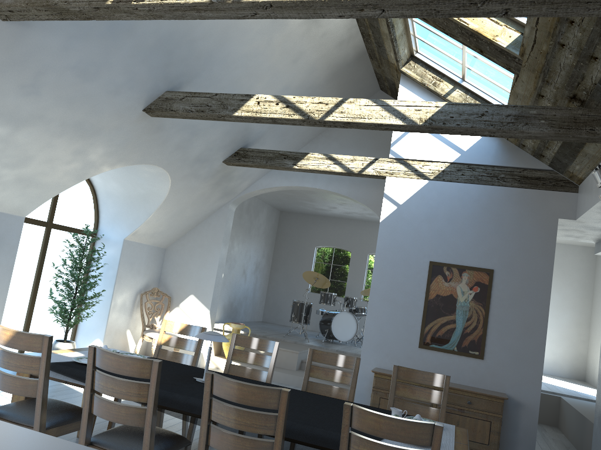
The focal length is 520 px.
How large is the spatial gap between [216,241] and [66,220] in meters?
2.33

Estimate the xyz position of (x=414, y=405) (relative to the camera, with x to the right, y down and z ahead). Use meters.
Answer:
(0.93, 1.48, 4.25)

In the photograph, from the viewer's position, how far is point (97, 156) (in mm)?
5777

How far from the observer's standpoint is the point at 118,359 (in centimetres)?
285

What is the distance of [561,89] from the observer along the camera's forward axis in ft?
14.4

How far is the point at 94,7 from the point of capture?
3406 millimetres

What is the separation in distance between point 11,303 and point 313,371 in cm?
431

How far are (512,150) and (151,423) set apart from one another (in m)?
5.20

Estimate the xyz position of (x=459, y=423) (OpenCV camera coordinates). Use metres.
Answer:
(1.72, 2.16, 5.63)

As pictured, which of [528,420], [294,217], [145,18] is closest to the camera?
[145,18]

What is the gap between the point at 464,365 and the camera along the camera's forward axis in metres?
6.02

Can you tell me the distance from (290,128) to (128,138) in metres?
2.62

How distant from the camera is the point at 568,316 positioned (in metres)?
11.5

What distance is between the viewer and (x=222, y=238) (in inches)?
338

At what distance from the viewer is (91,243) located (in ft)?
25.8

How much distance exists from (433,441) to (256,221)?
10.3 meters

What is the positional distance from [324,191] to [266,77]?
257 centimetres

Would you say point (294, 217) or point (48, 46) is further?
point (294, 217)

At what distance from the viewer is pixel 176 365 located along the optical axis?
4194 mm

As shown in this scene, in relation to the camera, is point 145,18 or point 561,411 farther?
point 561,411

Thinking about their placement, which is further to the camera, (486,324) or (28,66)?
(486,324)

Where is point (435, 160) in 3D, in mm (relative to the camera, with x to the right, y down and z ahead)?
(1685, -811, 6510)

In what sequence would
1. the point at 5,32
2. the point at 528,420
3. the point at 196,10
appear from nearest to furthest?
the point at 196,10
the point at 5,32
the point at 528,420
